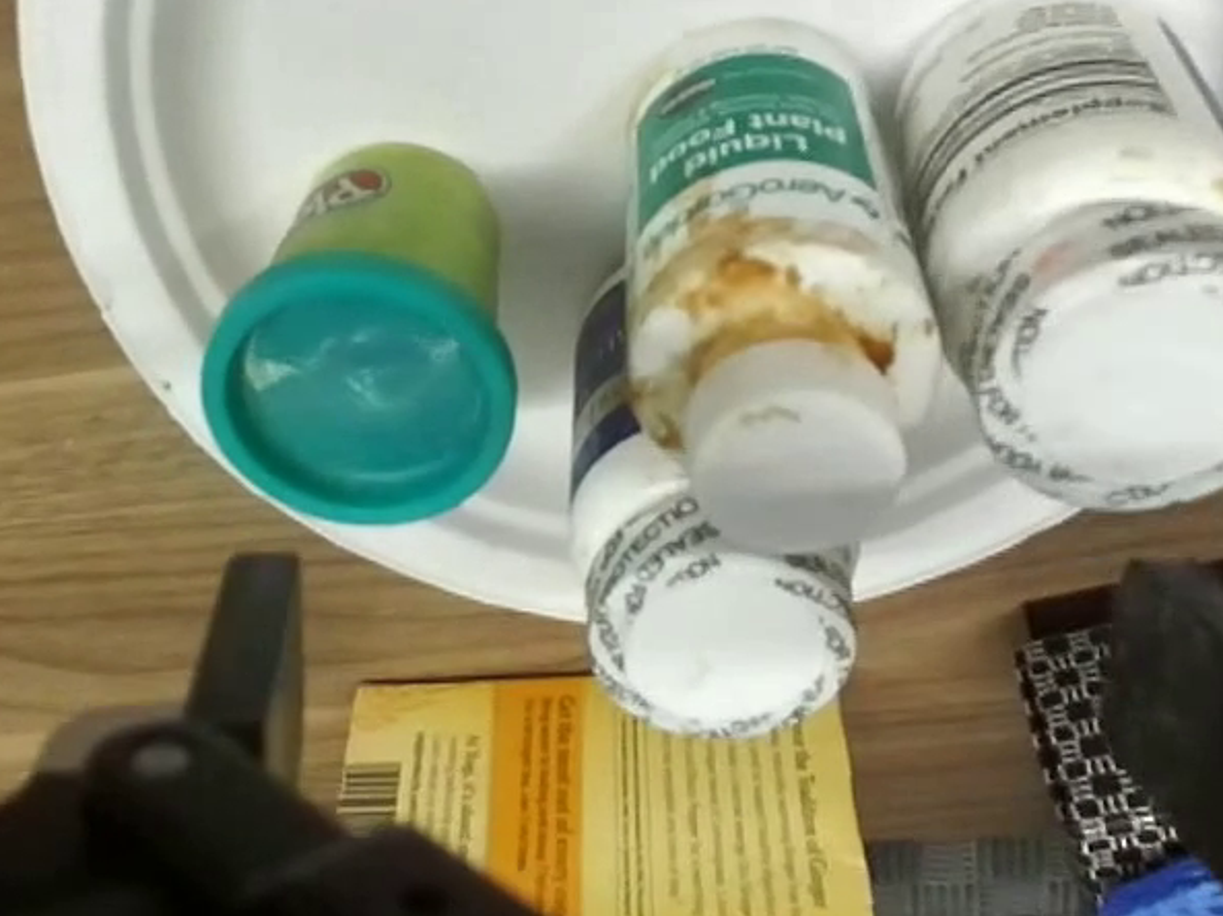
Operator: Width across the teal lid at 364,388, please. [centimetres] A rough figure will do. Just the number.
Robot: 5
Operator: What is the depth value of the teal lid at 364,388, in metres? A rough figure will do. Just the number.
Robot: 0.24
